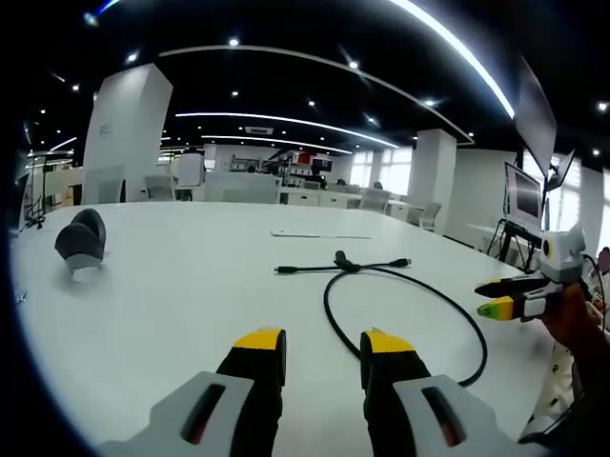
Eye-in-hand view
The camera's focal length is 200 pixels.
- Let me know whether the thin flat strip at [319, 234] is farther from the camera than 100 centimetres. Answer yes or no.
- No.
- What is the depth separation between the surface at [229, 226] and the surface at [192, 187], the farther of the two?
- 145 centimetres.
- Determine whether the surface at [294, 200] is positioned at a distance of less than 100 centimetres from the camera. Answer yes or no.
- No.
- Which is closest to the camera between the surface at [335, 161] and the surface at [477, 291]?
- The surface at [477, 291].
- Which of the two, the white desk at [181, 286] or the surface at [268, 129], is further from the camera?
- The surface at [268, 129].
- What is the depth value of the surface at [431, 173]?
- 387 centimetres.
